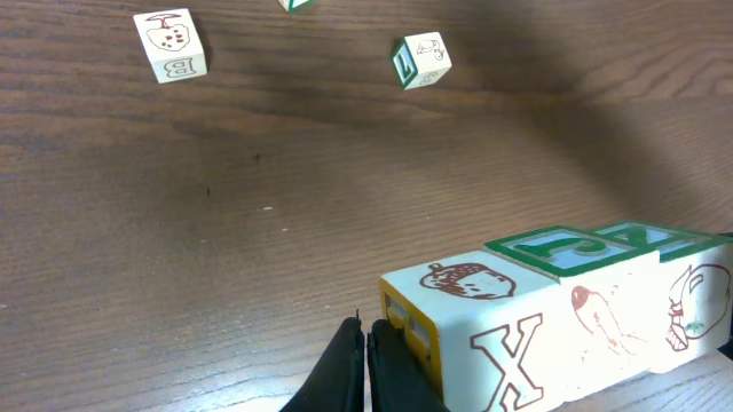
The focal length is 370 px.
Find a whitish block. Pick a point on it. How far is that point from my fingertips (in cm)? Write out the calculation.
Where the fingertips would meet: pixel (365, 338), depth ≈ 9.5 cm
Whitish block: pixel (168, 36), depth ≈ 21.4 cm
Ahead = object depth − fingertip depth = 21.4 − 9.5 = 11.9 cm
Right of the fingertips ≈ -11.5 cm
Down from the fingertips ≈ -13.3 cm
Distance = √(ahead² + right² + down²) = √(11.9² + (-11.5)² + (-13.3)²) = 21.2 cm
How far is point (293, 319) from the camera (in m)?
0.237
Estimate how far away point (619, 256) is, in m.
0.096
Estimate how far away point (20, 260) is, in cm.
19.8
